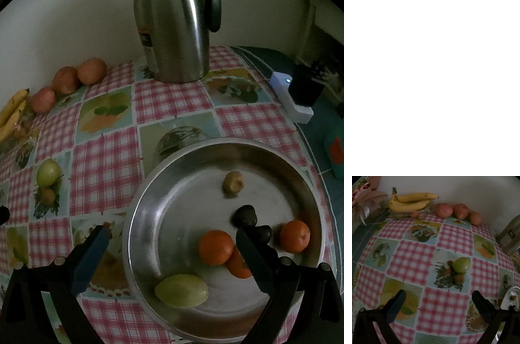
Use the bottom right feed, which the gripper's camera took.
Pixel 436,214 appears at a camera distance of 309 mm.
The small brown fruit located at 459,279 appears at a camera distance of 187 mm.
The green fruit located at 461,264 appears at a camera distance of 192 mm.
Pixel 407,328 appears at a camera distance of 137 mm.
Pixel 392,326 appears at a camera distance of 131 mm.
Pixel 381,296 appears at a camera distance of 167 mm.
